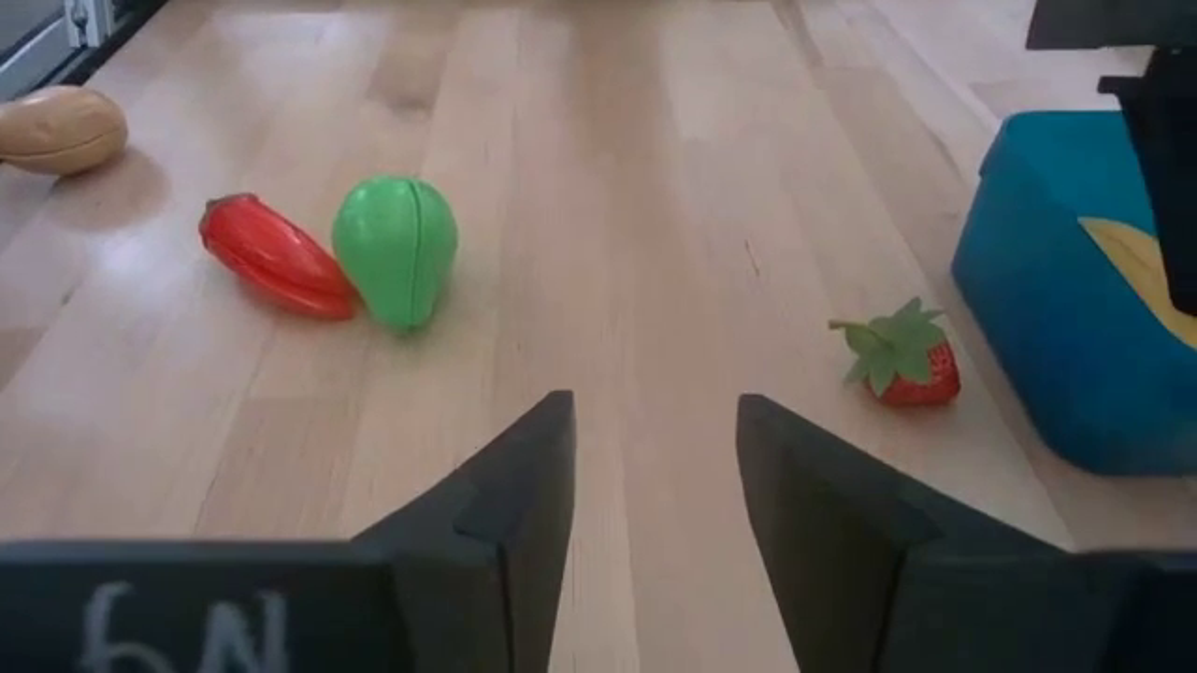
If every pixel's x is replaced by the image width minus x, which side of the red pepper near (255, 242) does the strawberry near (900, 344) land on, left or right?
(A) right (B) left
(B) left
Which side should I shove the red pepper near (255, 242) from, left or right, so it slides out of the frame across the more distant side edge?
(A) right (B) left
(B) left
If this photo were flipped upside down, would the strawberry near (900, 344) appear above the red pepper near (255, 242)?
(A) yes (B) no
(A) yes
